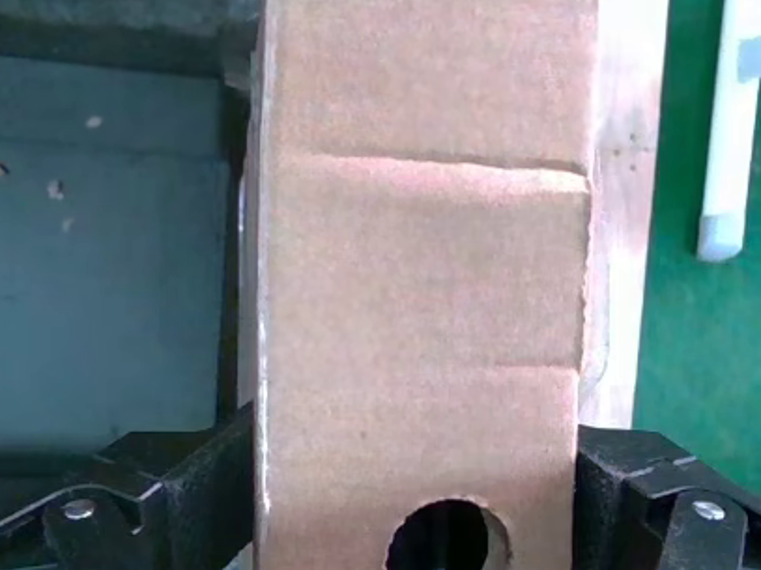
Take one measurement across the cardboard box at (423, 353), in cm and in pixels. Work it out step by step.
Physical size: about 5.1 cm
Endpoints: (259, 345), (581, 361)
Size in pixels = sqrt((581 - 259)^2 + (361 - 345)^2) = 322 px
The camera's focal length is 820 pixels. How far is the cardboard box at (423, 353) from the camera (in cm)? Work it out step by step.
Distance from the camera = focal length * physical size / size in pixels = 820 * 5.1 / 322 = 13.0 cm
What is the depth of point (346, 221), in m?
0.123
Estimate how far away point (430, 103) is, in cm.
12.3
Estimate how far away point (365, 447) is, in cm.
12.7
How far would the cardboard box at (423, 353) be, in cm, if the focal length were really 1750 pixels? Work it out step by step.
Distance from the camera = focal length * physical size / size in pixels = 1750 * 5.1 / 322 = 27.7 cm
